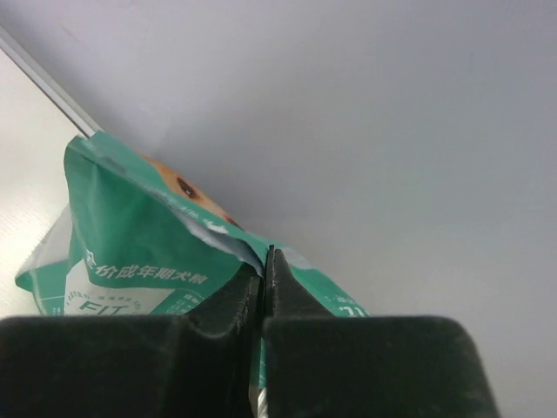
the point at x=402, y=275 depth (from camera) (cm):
35.4
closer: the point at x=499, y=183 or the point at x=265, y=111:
point at x=499, y=183
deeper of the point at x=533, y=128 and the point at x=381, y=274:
point at x=381, y=274
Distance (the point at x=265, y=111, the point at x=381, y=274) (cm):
21.2
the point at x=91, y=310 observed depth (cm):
15.7
